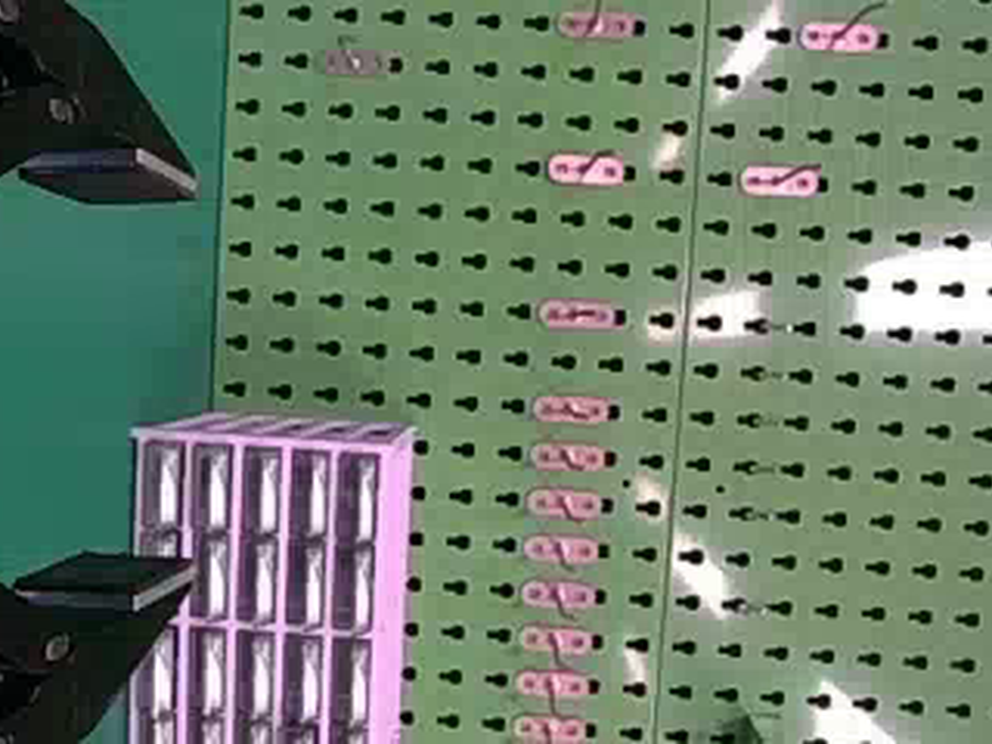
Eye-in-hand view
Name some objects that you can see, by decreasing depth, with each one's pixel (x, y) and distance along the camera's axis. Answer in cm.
1. pink pegboard hook: [537, 683], 71.9 cm
2. pink pegboard hook: [540, 640], 71.8 cm
3. pink pegboard hook: [565, 599], 71.4 cm
4. pink pegboard hook: [547, 550], 71.3 cm
5. pink pegboard hook: [547, 503], 71.1 cm
6. pink pegboard hook: [550, 457], 70.9 cm
7. pink pegboard hook: [553, 410], 70.8 cm
8. pink pegboard hook: [556, 314], 70.5 cm
9. pink pegboard hook: [342, 60], 69.5 cm
10. pink pegboard hook: [568, 168], 69.3 cm
11. pink pegboard hook: [773, 181], 69.1 cm
12. pink pegboard hook: [866, 38], 68.1 cm
13. purple storage drawer cabinet: [289, 630], 56.9 cm

